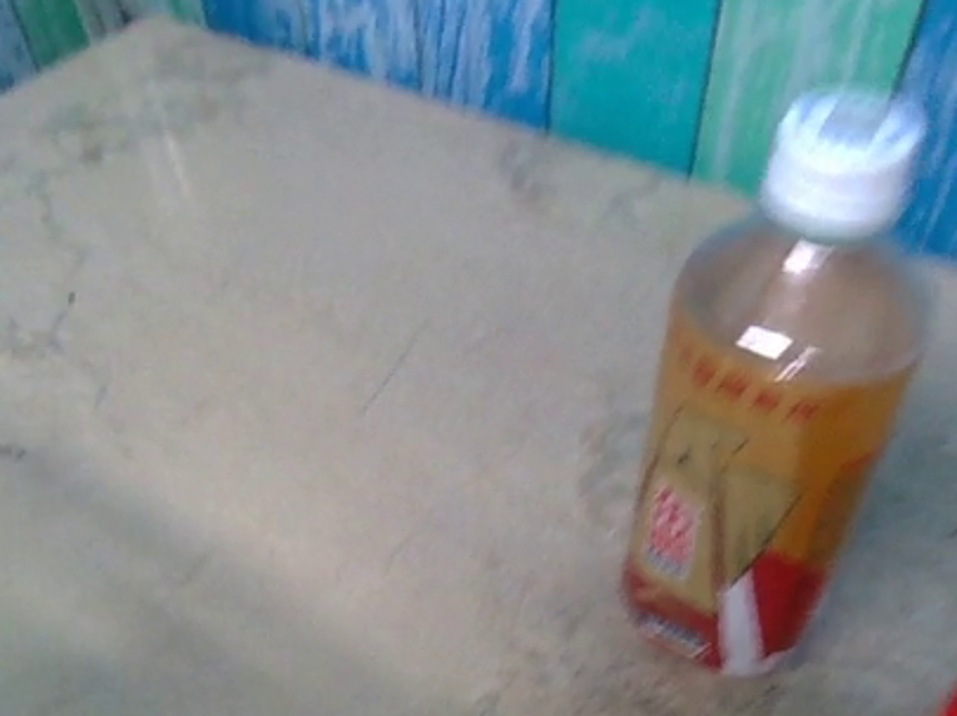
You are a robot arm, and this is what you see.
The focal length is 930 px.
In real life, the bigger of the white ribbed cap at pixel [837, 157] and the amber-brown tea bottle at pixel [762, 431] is the amber-brown tea bottle.
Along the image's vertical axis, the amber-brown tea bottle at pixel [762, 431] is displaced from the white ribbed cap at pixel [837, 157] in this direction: down.
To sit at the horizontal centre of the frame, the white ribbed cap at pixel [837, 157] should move left.
